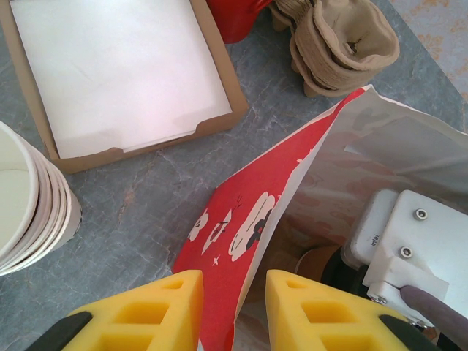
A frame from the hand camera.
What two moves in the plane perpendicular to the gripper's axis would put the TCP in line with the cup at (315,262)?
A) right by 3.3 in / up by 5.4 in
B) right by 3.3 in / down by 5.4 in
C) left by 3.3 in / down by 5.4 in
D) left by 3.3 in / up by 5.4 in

B

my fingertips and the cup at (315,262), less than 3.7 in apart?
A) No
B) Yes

A

